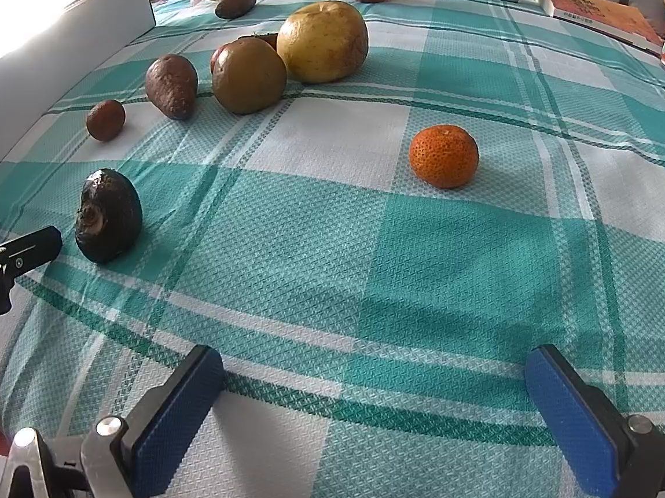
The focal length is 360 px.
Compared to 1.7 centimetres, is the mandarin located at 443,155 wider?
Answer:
yes
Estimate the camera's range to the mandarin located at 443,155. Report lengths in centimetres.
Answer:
14.5 centimetres
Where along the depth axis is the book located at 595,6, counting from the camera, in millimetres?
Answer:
402 millimetres
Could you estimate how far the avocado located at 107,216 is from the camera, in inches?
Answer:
4.9 inches
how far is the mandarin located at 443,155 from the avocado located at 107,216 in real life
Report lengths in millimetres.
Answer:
149 millimetres
